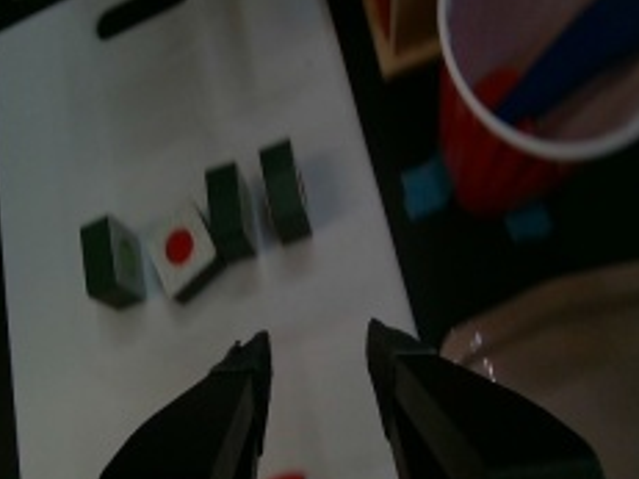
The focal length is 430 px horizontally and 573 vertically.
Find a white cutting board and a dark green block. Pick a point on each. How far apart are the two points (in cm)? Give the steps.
White cutting board: at (131, 125), depth ≈ 33.8 cm
Dark green block: at (109, 250), depth ≈ 27.8 cm
Offset across the image ≈ 7.9 cm
Depth offset = 33.8 − 27.8 = 6.0 cm
Total distance = √(offset across the image² + depth offset²) = √(7.9² + 6.0²) = 9.9 cm
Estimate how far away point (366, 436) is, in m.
0.268
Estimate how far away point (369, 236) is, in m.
0.291
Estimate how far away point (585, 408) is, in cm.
25.1
